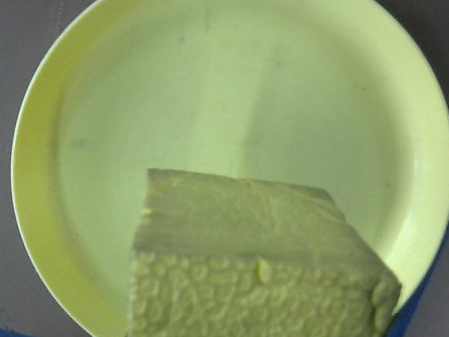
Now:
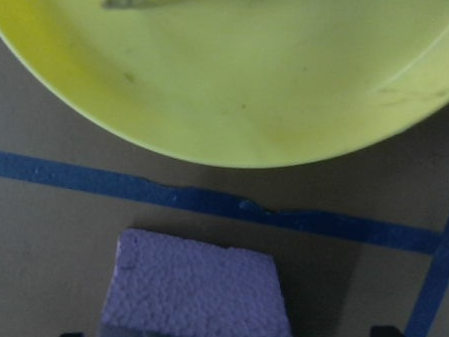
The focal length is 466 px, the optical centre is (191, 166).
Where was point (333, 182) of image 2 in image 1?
out of view
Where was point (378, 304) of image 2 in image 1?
out of view
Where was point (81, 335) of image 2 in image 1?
on the gripper
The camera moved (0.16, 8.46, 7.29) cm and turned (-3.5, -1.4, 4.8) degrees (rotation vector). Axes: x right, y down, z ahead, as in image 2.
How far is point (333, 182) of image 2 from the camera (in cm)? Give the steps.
Match in image 1: out of view, so can't triangulate
Depth ≈ 17.4 cm
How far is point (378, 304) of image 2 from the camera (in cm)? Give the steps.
Match in image 1: out of view, so can't triangulate
Depth ≈ 19.0 cm
